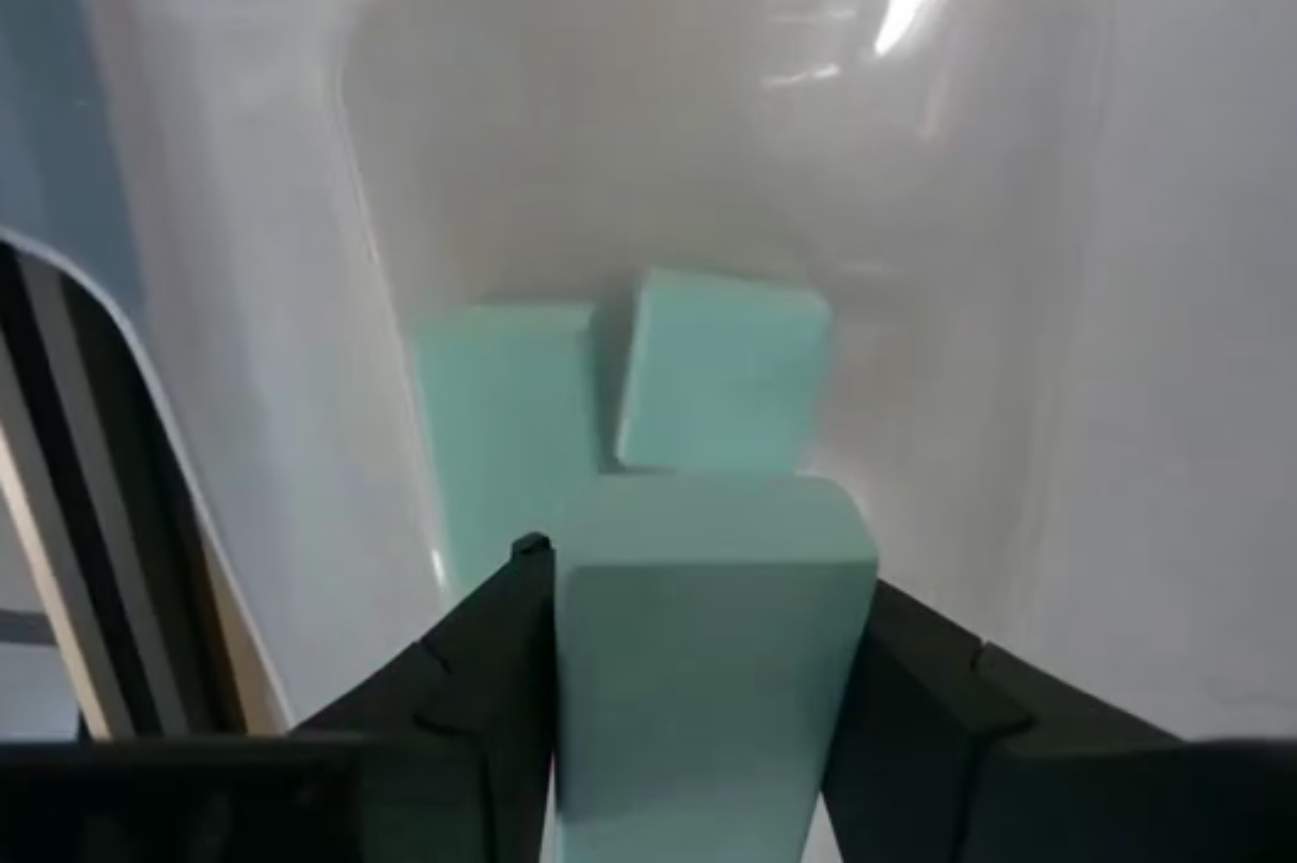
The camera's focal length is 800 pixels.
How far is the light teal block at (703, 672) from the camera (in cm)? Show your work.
Physical size ≈ 2.9 cm
Endpoints: (560, 672), (847, 672)
Size in the image = 847 - 560 = 287 px
Distance from the camera = focal length × physical size / size in the image = 800 × 2.9 / 287 = 8.1 cm
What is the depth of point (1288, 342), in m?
0.140
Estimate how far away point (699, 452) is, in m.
0.134
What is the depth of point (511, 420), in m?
0.141
